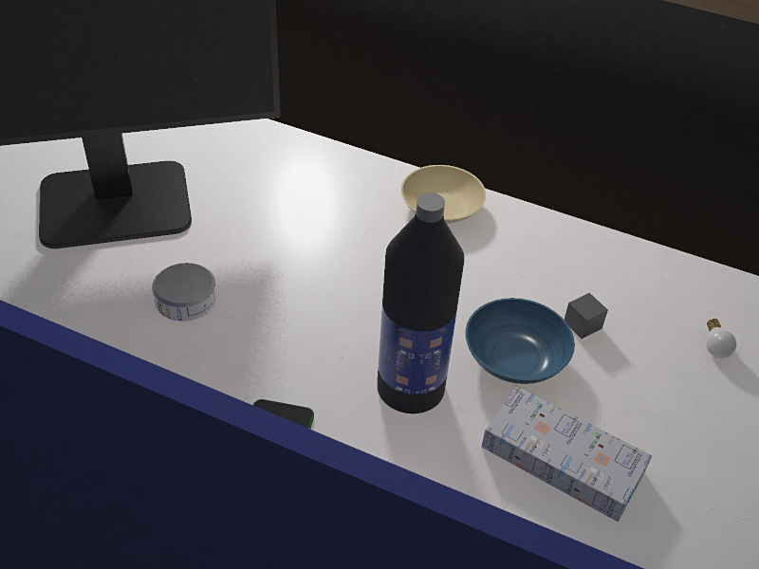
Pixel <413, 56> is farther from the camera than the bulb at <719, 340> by 0.6 metres.
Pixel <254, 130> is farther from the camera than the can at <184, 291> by 0.3 metres.
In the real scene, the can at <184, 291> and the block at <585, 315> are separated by 0.5 metres, point to point.
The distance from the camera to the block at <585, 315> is 1.2 metres.
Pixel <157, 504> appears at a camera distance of 0.8 metres.
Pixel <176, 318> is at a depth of 1.2 metres.
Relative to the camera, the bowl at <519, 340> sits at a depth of 1.3 metres.
